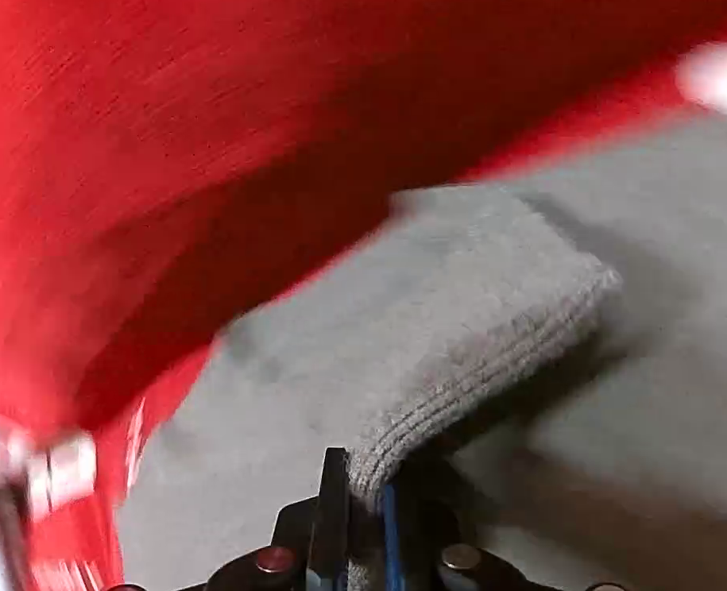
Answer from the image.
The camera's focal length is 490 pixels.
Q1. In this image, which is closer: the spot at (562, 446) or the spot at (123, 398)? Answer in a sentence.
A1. The spot at (562, 446) is closer.

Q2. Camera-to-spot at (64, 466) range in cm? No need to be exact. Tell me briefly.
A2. About 52 centimetres.

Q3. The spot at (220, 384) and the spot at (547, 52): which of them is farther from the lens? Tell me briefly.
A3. Farther: the spot at (220, 384)

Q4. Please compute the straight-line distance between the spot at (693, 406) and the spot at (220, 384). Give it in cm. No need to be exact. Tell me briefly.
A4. Roughly 23 centimetres in a straight line.

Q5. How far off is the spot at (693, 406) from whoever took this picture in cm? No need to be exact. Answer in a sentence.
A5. That's 11 centimetres.

